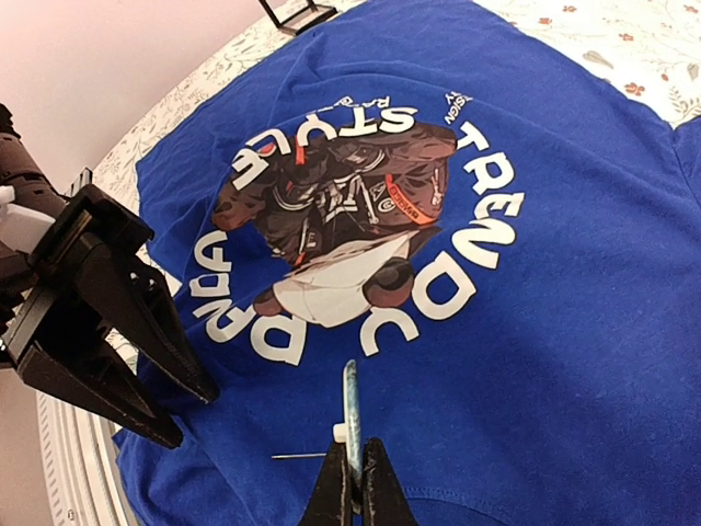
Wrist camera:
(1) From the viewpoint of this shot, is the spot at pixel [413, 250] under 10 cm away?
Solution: no
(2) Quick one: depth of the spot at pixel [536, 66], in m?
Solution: 0.245 m
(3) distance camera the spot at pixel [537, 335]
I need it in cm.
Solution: 15.7 cm
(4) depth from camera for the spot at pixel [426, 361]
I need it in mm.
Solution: 174 mm
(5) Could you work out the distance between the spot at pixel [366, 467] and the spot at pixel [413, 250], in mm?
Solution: 138 mm
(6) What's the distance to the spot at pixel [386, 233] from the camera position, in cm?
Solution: 22.1 cm
